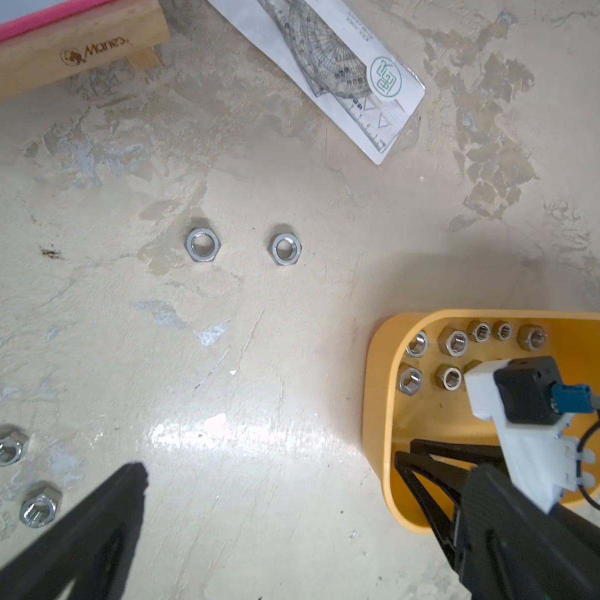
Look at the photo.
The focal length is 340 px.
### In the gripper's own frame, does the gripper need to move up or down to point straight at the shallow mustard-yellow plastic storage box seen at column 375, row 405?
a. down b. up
a. down

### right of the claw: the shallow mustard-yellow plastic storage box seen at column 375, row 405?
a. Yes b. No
a. Yes

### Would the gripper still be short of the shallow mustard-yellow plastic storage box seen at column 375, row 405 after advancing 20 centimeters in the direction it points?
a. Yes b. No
b. No

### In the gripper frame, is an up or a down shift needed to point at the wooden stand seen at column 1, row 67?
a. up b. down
a. up

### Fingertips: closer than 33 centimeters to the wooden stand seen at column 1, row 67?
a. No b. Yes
b. Yes

